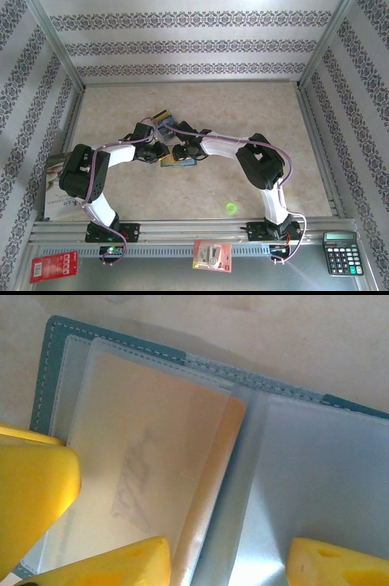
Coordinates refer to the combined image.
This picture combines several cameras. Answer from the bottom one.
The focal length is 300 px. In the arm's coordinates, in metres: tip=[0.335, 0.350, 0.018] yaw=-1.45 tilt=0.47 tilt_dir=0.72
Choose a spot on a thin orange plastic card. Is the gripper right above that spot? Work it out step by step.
Thin orange plastic card: at (222, 453)
Where the gripper would land: (235, 552)
Gap right in the image ≈ -0.003 m
Gap up in the image ≈ 0.031 m
Image right, in the arm's axes = (cos(yaw), sin(yaw)) = (cos(-1.45), sin(-1.45)) = (0.121, -0.993)
Image up, in the arm's axes = (-sin(yaw), cos(yaw)) = (0.993, 0.121)
Move = gap right × image right + gap up × image up = -0.003 × (0.121, -0.993) + 0.031 × (0.993, 0.121) = (0.030, 0.007) m
Target = tip + move = (0.335, 0.350) + (0.030, 0.007) = (0.365, 0.357) m
Length of the move = √(0.030² + 0.007²) = 0.031 m
Lined up (within 0.02 m)? 0.031 ≥ 0.02, so no
